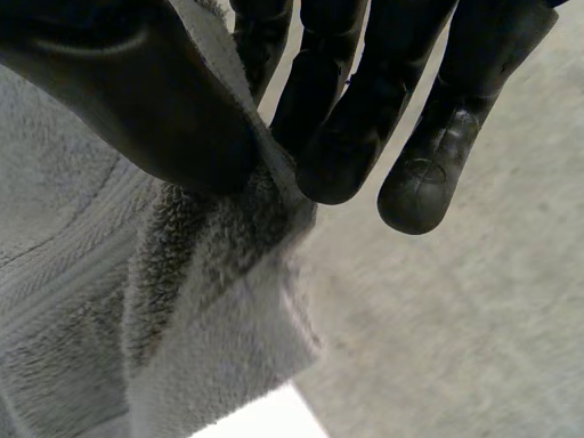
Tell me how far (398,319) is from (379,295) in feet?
0.144

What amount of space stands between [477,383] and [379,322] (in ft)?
0.511

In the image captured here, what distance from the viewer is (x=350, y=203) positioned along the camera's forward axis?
0.667m

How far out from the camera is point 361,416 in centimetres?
68.7

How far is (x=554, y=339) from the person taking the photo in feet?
1.938

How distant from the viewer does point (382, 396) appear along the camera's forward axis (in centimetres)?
67.4

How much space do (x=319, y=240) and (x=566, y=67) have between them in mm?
382

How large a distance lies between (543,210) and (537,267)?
0.074m

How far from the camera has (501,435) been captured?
2.041ft

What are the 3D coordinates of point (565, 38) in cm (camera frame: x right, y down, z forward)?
(32.9, -21.8, 56.1)

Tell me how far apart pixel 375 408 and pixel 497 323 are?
221 millimetres

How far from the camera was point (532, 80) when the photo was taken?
0.576 metres

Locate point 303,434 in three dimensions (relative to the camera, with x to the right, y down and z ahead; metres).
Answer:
(0.018, 0.319, 0.655)

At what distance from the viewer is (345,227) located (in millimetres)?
673

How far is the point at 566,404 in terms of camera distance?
1.942 feet

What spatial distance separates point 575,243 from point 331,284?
323mm

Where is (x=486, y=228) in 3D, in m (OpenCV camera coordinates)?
(0.258, 0.013, 0.608)

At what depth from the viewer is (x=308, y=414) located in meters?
0.698
